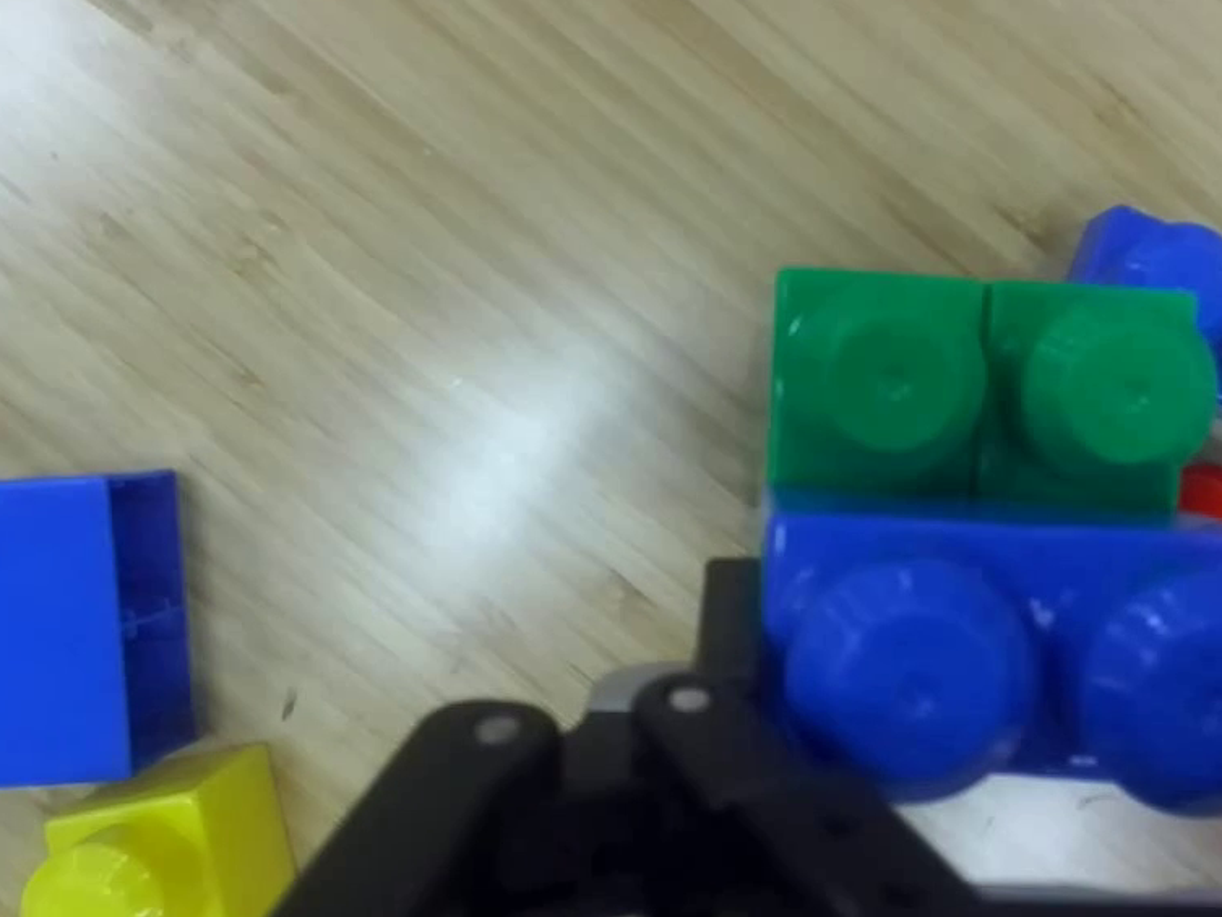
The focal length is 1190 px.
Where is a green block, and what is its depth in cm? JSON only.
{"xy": [1101, 359], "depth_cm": 16.0}
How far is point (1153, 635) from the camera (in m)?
0.132
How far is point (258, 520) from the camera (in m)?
0.276
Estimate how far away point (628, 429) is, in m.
0.278
